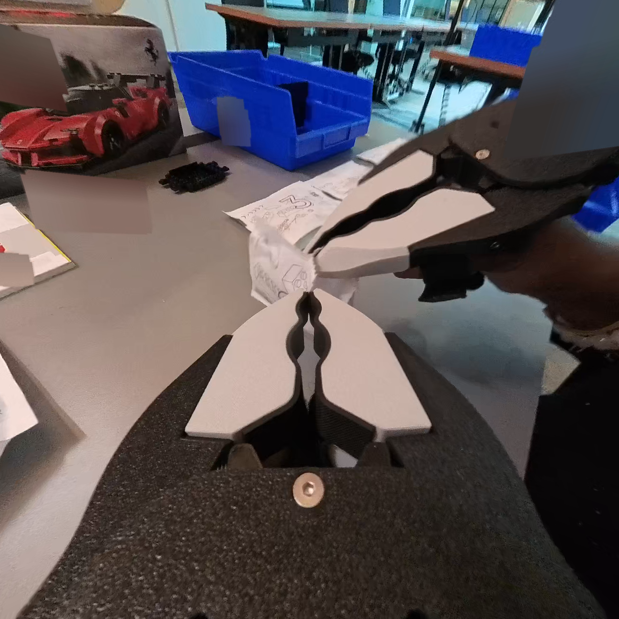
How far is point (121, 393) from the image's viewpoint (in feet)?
0.571

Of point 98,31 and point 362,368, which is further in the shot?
point 98,31

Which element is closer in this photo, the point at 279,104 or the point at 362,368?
the point at 362,368

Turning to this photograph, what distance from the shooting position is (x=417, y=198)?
0.438ft

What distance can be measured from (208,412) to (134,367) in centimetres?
15.4

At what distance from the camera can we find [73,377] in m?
0.177

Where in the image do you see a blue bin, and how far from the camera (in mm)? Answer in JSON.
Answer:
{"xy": [274, 100], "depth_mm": 353}

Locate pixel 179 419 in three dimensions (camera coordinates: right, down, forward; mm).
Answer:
(-34, 29, 67)

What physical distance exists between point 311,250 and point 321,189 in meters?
0.274

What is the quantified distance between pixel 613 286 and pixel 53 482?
13.30 inches

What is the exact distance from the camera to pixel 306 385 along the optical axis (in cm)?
19.1

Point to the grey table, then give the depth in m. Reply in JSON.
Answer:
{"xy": [134, 301], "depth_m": 0.224}

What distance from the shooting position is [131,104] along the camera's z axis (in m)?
0.337

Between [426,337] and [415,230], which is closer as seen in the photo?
[415,230]

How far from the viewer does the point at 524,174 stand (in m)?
0.114

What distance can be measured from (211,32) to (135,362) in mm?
5790

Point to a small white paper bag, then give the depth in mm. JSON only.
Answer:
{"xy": [280, 268], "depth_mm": 149}

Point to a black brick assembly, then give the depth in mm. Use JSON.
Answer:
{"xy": [196, 174], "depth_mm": 376}

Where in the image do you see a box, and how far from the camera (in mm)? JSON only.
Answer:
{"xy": [87, 110], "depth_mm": 308}

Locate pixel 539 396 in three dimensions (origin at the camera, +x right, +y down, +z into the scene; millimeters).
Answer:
(182, 69, 205)

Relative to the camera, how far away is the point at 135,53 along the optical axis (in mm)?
313

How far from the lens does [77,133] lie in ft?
1.029
